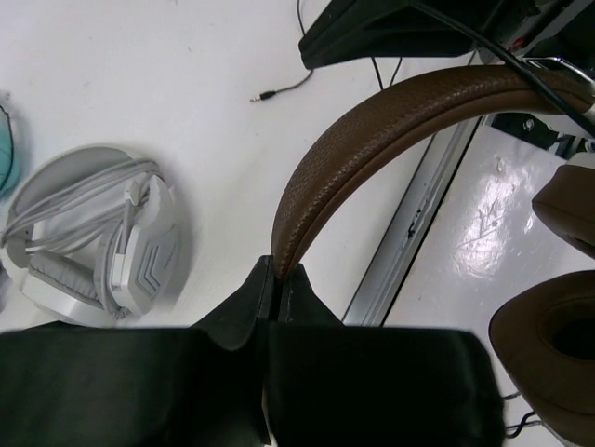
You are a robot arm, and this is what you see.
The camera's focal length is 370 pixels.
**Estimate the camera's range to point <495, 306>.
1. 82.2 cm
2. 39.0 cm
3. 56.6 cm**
2

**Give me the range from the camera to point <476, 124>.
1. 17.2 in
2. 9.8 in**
1

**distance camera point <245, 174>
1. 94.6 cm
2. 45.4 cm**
2

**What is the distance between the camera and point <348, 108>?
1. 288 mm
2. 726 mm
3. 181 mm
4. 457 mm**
4

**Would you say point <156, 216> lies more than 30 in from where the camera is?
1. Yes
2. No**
2

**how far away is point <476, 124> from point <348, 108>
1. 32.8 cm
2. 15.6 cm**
2

